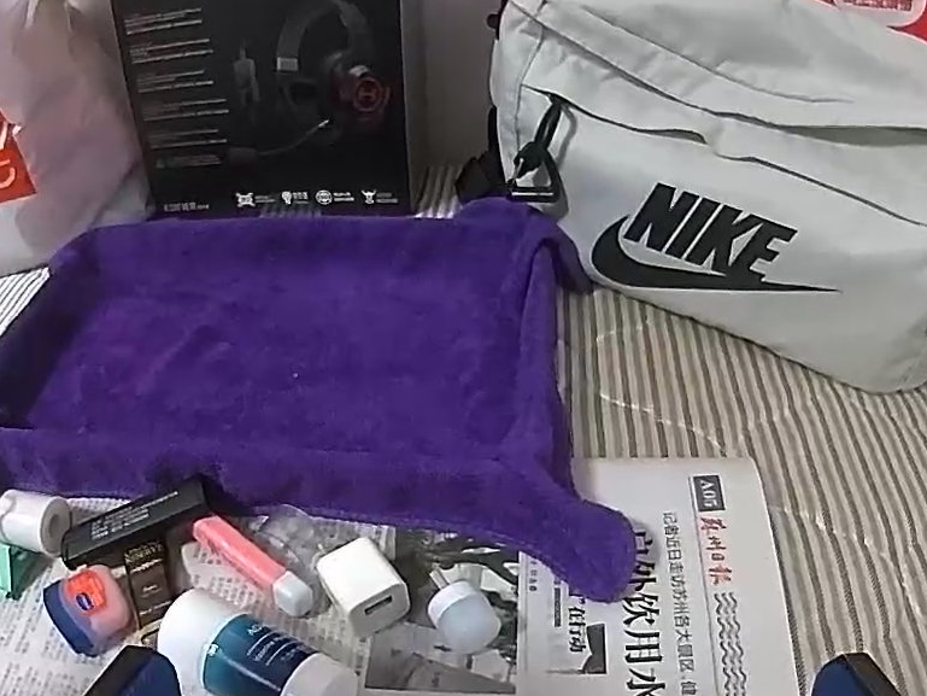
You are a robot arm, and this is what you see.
Query: Out of the grey pouch located at 796,189 and the white charger located at 364,584, which is the smaller object in actual size?
Result: the white charger
Query: Quick one: in the image, is the grey pouch located at 796,189 down or up from the bottle located at 259,668?
Result: up
Query: In terms of the image's left and right, which way does the grey pouch located at 796,189 go to reach the bottle located at 259,668?
Result: left
Query: which way does the small white-capped vial located at 461,608 need to move to get to the grey pouch located at 796,189? left or right?
Result: right
Query: Compared with the grey pouch located at 796,189, which side is the pink marker located at 253,560 on in the image, left or right?
Result: left
